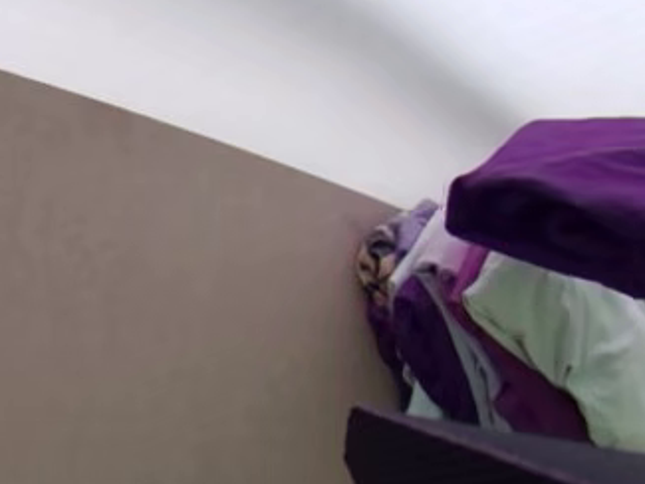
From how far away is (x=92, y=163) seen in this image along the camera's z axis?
0.450 meters

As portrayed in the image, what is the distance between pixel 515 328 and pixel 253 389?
0.229 m

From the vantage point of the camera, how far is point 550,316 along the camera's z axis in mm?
571

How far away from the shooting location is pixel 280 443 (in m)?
0.541

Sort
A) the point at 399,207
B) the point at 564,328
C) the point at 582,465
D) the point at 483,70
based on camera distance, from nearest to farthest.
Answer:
the point at 582,465 < the point at 564,328 < the point at 483,70 < the point at 399,207

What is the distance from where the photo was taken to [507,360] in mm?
608

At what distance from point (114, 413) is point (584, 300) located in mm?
411

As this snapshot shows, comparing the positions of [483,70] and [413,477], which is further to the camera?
[483,70]

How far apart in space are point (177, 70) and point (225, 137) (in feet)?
0.298

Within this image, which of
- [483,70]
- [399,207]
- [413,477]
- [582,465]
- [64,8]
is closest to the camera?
[582,465]

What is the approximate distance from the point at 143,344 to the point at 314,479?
212 mm

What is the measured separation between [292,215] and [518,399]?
10.79 inches

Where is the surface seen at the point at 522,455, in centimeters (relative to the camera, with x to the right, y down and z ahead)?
(2.4, 2.4, 7.4)

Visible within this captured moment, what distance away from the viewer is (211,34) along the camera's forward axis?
530 mm

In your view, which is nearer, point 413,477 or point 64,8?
point 413,477

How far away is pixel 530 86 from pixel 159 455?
560 mm

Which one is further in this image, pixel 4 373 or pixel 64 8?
pixel 64 8

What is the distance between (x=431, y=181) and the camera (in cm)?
85.5

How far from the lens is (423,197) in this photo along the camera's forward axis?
2.834 feet

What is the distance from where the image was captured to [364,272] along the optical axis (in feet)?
2.253

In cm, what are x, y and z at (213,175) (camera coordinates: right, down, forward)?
(-8.8, -5.4, 55.0)

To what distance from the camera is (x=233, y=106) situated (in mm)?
602

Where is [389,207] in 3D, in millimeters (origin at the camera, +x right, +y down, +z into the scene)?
(78, -39, 780)
